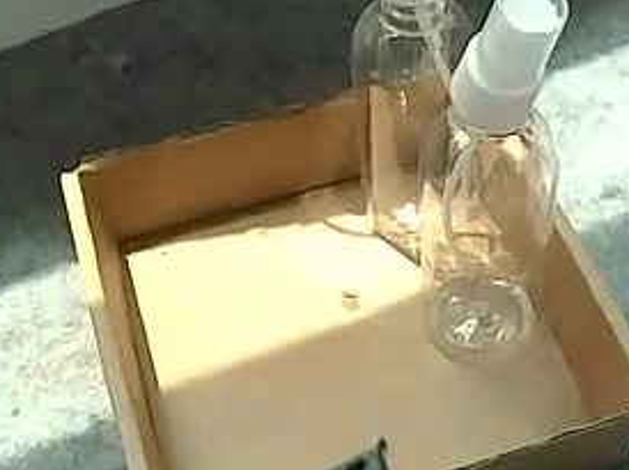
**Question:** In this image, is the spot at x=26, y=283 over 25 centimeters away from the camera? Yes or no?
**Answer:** Yes

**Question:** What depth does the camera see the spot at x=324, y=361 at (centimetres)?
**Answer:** 35.6 centimeters

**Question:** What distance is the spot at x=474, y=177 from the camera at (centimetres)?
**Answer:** 29.7 centimeters

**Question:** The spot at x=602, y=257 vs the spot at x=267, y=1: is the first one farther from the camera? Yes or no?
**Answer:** No

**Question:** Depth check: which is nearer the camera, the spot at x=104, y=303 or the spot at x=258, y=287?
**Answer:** The spot at x=104, y=303

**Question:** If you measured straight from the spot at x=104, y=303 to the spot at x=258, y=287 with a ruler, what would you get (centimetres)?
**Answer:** 6.7 centimeters

